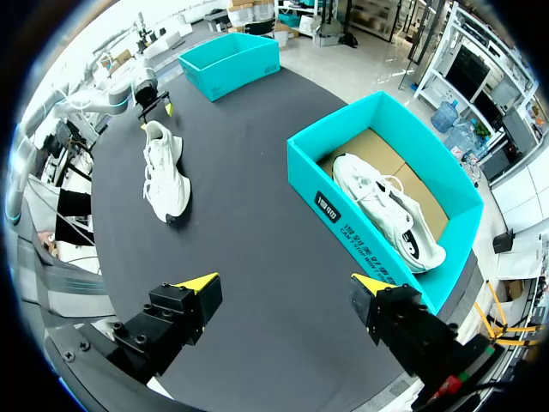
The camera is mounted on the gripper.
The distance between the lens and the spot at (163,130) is 36.4 centimetres.
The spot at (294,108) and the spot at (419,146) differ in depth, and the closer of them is the spot at (419,146).
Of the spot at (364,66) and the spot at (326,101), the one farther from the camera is the spot at (364,66).
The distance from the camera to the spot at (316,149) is 34.8 centimetres.
